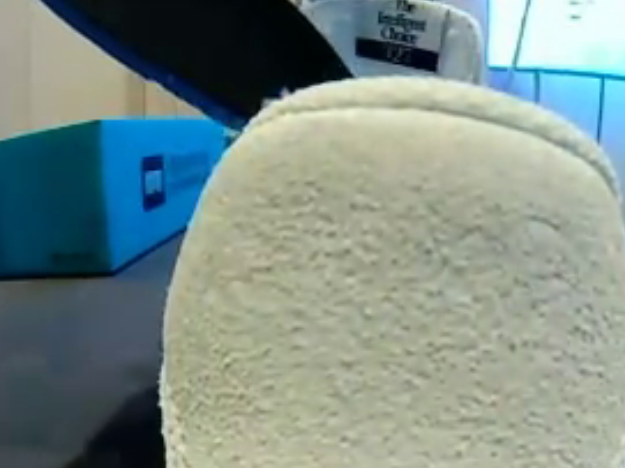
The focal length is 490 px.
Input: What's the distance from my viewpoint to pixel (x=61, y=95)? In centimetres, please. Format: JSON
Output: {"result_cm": 234.0}
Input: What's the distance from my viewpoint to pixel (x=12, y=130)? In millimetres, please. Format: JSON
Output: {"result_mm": 2120}
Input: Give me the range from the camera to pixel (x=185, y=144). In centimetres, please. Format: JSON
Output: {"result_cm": 59.2}
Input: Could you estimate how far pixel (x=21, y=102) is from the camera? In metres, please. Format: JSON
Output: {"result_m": 2.140}
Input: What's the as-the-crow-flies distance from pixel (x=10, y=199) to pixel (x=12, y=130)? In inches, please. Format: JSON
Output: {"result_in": 85.6}
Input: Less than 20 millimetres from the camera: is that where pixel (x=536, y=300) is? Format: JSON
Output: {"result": false}
